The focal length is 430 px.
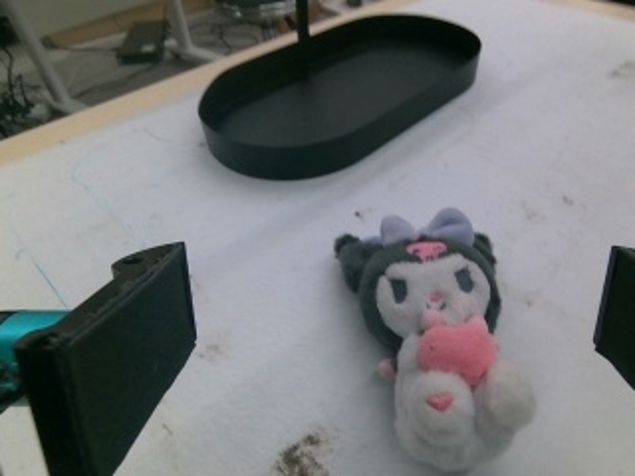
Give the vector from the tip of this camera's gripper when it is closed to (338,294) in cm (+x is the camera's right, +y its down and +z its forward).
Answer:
(-0.6, 2.5, 13.3)

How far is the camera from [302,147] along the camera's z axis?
0.984ft

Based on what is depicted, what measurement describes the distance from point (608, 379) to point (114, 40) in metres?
2.668

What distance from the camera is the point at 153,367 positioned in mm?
80

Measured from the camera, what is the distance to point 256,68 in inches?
16.06

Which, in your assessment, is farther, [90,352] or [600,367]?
[600,367]

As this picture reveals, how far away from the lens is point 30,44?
5.057 ft

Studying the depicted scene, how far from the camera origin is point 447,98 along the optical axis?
37.8 centimetres

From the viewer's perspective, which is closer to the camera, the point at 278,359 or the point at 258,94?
the point at 278,359

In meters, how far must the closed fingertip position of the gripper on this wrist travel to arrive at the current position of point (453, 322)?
0.078

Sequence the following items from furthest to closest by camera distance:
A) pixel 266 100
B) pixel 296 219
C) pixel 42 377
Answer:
pixel 266 100, pixel 296 219, pixel 42 377

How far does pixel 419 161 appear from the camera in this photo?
32.7 centimetres

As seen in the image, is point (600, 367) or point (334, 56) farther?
point (334, 56)

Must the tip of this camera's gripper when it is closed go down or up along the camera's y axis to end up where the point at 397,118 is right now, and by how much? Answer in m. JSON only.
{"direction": "up", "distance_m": 0.103}

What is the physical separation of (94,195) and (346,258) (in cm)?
20.6

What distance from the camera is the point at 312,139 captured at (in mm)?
357

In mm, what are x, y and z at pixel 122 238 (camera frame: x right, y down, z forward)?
(-127, 1, 292)

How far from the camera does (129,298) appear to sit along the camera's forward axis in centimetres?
7.3

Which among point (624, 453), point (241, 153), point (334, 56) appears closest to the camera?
point (624, 453)

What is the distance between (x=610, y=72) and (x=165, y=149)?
1.420 feet

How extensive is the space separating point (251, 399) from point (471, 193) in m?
0.199

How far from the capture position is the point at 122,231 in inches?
11.68

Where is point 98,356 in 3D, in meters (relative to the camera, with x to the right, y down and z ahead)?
(-0.031, 0.017, 0.064)

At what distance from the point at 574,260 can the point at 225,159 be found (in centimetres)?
24.9

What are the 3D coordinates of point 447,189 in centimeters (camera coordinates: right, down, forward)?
(9.3, -3.5, 30.2)

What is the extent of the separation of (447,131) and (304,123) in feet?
0.399

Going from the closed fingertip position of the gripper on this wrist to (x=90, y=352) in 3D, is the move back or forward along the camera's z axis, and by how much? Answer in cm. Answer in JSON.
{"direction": "back", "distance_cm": 5.0}
